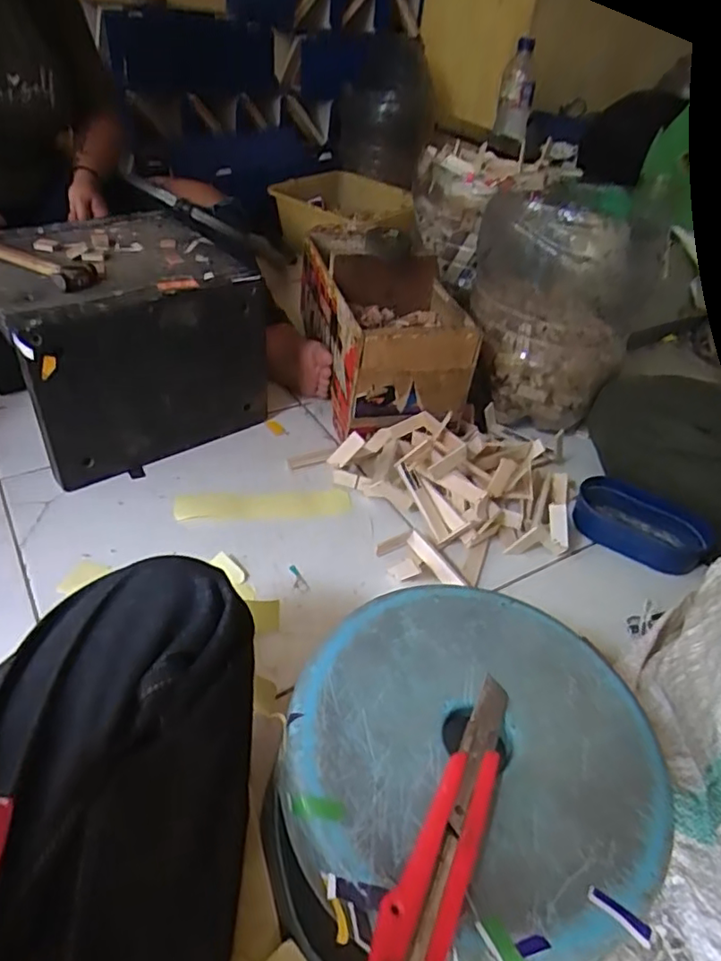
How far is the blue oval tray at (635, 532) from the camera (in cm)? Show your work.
Edges: (576, 497), (709, 557)
True size ≈ 17.6 cm
Size in the image = sqrt((709 - 576)^2 + (557 - 497)^2) = 146 px
Focal length ≈ 610 px
Distance from the camera = focal length * true size / size in the image = 610 * 17.6 / 146 = 73.5 cm
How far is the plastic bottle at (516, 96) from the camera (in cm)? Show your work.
Edges: (526, 35), (507, 139)
True size ≈ 20.2 cm
Size in the image = sqrt((526 - 507)^2 + (139 - 35)^2) = 106 px
Distance from the camera = focal length * true size / size in the image = 610 * 20.2 / 106 = 116.2 cm
